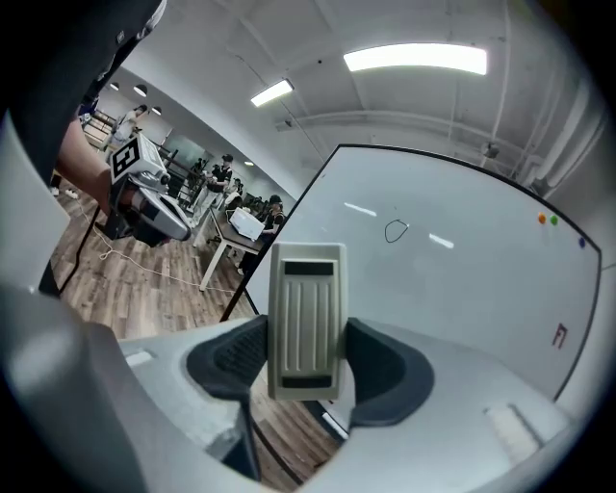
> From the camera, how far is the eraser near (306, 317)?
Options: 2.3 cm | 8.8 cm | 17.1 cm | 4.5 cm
8.8 cm
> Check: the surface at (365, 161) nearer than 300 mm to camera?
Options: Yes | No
No
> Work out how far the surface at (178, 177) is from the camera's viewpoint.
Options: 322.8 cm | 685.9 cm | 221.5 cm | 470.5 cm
322.8 cm
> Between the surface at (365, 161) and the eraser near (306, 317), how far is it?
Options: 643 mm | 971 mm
643 mm
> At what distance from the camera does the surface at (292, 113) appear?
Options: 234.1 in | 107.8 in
107.8 in
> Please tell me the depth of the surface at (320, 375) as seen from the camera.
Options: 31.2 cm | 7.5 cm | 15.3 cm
7.5 cm
